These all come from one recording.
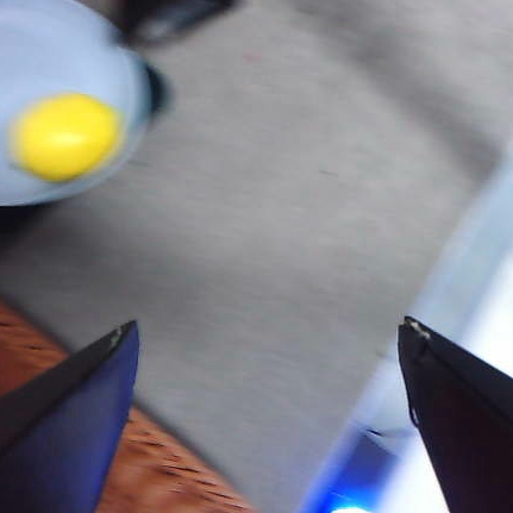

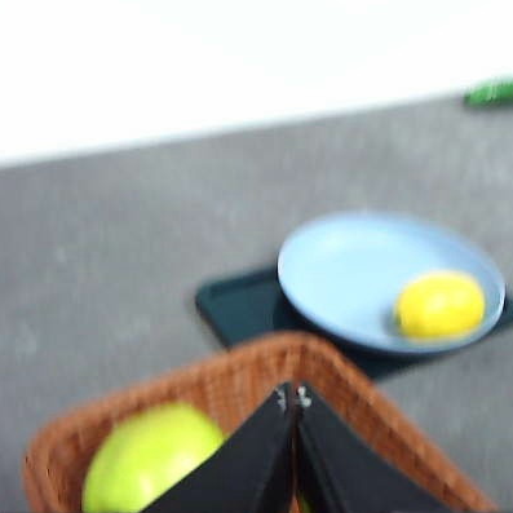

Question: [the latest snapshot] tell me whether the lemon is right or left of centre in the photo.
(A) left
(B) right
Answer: B

